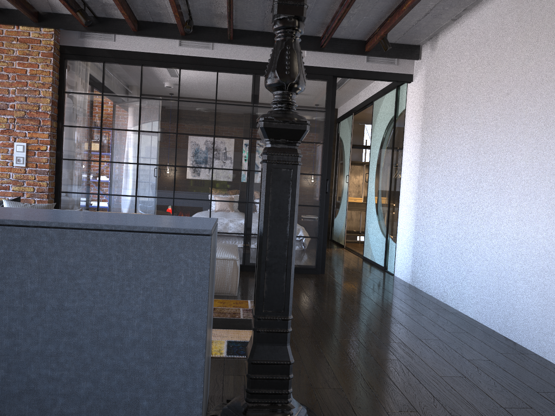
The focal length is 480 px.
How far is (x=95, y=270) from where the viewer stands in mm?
1610

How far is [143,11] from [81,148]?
1.67m

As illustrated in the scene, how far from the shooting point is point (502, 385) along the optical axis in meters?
2.61

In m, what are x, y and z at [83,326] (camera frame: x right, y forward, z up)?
(-0.65, 1.62, -0.39)

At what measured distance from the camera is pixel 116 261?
5.30 feet

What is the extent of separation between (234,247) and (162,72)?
7.24 ft

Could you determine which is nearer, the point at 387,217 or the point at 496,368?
the point at 496,368

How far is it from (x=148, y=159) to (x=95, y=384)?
4.17 meters

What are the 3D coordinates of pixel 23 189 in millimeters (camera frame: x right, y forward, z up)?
(-2762, 5229, 231)

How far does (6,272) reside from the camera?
158cm

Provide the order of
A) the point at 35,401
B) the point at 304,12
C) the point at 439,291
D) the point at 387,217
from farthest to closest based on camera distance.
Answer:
the point at 387,217, the point at 439,291, the point at 304,12, the point at 35,401

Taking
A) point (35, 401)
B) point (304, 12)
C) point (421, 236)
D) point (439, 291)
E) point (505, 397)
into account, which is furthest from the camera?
point (421, 236)

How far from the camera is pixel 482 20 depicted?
416 cm

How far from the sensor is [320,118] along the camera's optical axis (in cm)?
569

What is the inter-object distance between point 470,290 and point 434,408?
6.75ft

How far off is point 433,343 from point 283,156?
2.05m

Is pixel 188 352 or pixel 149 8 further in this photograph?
pixel 149 8

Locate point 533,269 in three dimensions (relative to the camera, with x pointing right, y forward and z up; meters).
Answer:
(1.74, 3.27, -0.40)

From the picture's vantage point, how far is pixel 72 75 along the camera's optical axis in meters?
5.41

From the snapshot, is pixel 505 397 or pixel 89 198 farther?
pixel 89 198

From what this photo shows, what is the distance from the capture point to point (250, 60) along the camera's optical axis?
555 cm

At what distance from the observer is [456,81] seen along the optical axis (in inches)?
181

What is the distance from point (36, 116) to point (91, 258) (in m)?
4.28
